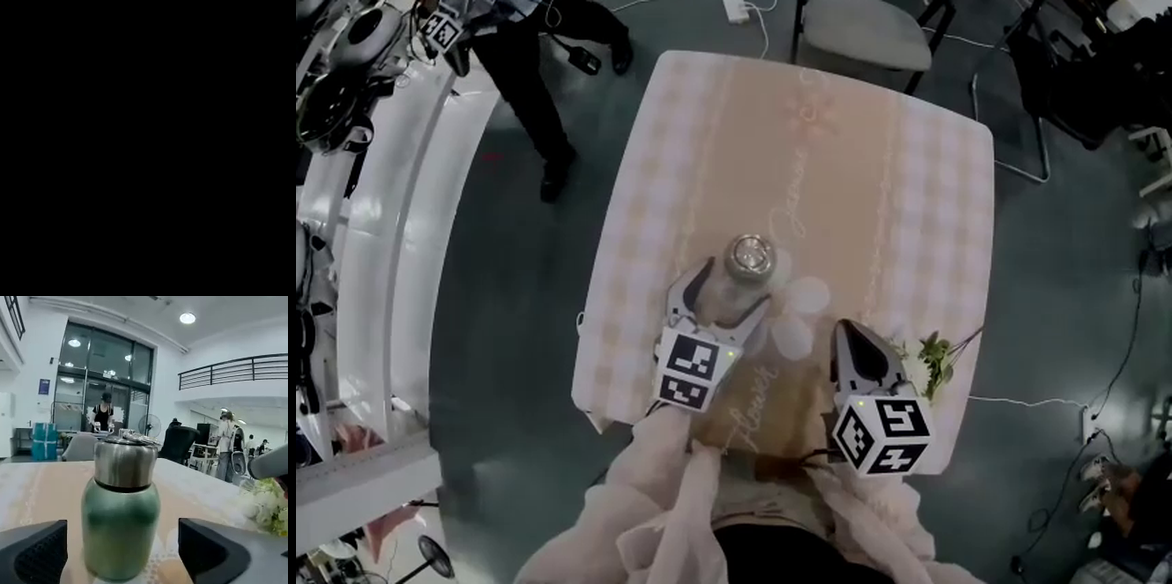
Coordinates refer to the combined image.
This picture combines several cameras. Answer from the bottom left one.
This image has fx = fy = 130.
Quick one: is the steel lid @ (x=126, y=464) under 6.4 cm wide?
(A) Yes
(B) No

A

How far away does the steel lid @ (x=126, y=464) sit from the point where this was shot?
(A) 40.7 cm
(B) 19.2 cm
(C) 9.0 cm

C

